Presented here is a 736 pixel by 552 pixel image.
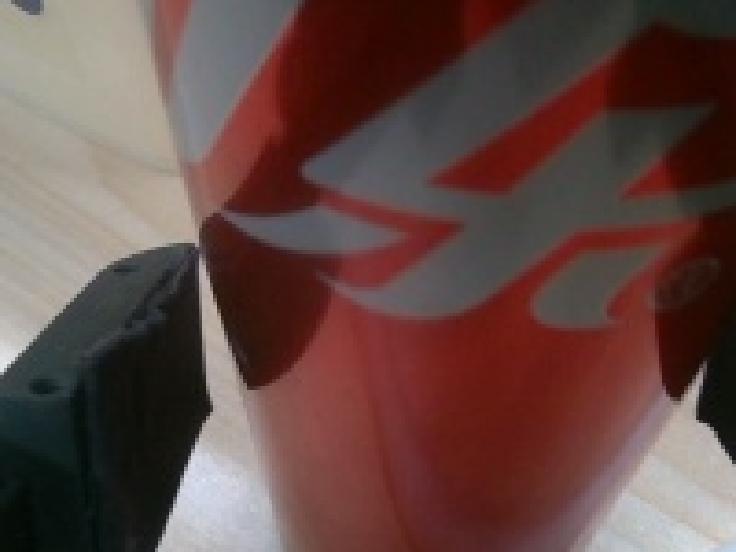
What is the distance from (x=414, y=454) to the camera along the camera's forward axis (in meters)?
0.076

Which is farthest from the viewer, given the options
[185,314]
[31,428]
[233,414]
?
[233,414]

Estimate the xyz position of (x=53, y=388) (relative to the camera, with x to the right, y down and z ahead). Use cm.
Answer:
(-2.6, 0.9, 6.8)

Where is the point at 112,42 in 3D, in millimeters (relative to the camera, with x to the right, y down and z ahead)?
(-52, -48, 162)

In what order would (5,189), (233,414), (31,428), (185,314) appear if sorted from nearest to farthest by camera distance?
1. (31,428)
2. (185,314)
3. (233,414)
4. (5,189)

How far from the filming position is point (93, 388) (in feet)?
0.225

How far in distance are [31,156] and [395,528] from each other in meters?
0.150

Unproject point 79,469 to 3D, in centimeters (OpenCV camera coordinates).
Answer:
(-2.4, 1.6, 6.7)

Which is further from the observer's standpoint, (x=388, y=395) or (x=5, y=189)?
(x=5, y=189)

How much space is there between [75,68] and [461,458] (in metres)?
0.139

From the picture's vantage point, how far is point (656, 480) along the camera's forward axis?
14.9 centimetres

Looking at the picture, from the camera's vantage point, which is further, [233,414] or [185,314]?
[233,414]

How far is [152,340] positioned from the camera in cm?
8.0

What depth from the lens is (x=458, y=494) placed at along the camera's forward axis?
3.17 inches

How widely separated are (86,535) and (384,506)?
1.17 inches

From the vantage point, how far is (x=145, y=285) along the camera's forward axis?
8.6 cm

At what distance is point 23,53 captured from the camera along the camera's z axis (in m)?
0.183

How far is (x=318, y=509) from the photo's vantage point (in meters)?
0.093

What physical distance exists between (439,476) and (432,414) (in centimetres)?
1.1

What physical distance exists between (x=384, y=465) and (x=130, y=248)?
0.117 meters

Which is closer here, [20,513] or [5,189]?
[20,513]

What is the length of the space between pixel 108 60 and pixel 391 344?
127 mm

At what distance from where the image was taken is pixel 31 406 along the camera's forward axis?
0.214 ft
